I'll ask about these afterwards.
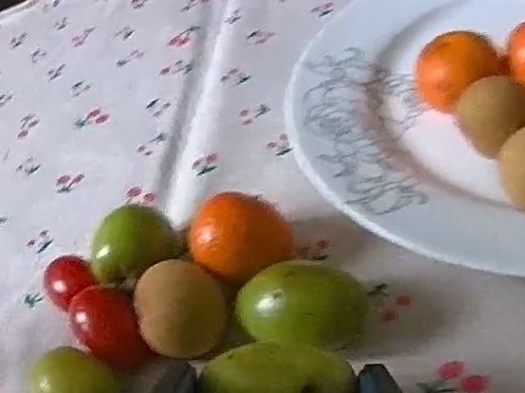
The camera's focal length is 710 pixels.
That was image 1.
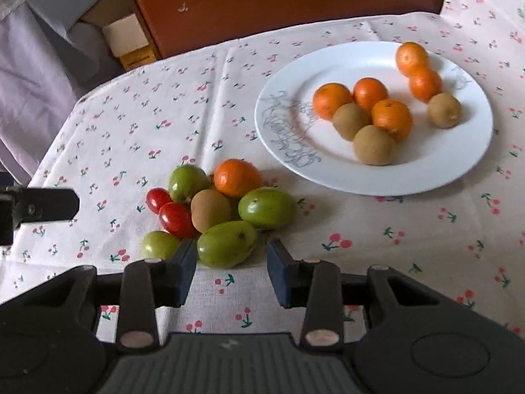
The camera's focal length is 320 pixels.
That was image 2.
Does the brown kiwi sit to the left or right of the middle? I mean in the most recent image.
right
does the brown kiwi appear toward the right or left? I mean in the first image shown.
left
